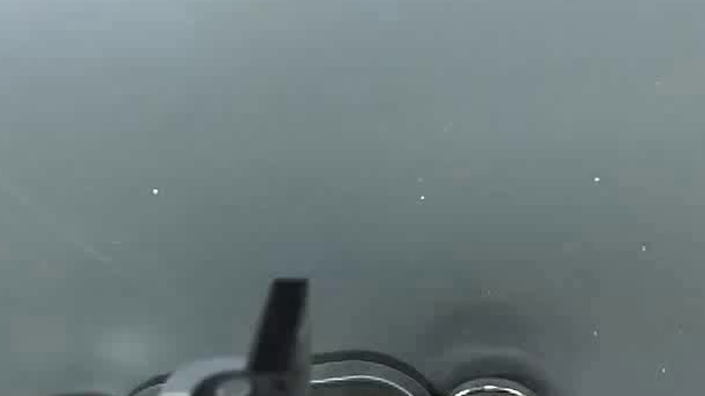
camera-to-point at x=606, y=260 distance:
588 millimeters
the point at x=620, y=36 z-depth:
547 millimeters
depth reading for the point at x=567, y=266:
594 millimeters
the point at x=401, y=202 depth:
602 millimeters
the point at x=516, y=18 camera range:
555 millimeters
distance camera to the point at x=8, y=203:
657 millimeters
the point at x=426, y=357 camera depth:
632 millimeters
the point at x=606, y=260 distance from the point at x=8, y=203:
448 millimeters
